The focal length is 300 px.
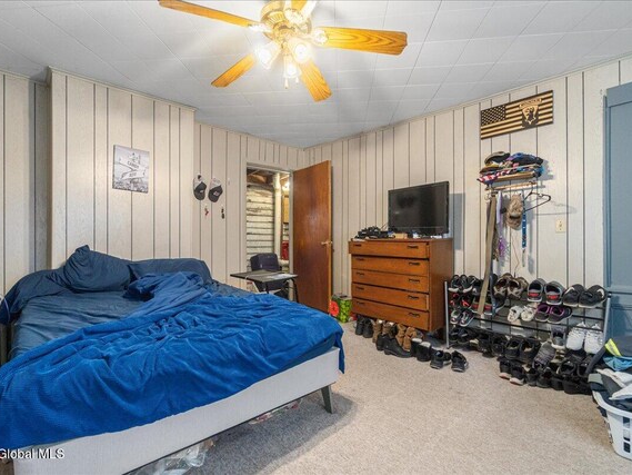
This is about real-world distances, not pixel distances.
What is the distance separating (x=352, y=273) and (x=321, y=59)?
225cm

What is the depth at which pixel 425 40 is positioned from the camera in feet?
7.29

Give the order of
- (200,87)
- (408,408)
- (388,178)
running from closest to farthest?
(408,408) < (200,87) < (388,178)

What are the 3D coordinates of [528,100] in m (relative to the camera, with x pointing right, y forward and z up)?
(1.99, 2.88, 1.29)

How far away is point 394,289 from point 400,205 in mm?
1026

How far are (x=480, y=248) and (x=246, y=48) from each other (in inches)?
114

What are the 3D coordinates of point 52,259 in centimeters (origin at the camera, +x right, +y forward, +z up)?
(-233, 257, -20)

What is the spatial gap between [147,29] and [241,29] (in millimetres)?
665

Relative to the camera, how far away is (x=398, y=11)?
1.92 meters

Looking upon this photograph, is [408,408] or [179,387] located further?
[408,408]

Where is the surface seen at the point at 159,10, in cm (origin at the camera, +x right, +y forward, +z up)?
(-101, 189, 145)

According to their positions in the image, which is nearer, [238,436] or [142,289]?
[238,436]

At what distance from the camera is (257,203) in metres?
6.23

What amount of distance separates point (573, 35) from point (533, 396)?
8.46ft

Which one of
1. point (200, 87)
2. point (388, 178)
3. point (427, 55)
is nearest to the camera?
point (427, 55)

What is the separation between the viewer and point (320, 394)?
2133 mm

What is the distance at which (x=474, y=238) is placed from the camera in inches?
127

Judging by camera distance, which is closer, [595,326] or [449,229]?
[595,326]

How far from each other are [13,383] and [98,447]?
368 mm

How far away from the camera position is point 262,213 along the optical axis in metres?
6.31

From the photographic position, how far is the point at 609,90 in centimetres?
247

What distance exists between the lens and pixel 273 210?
253 inches

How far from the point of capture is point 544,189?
2805 mm
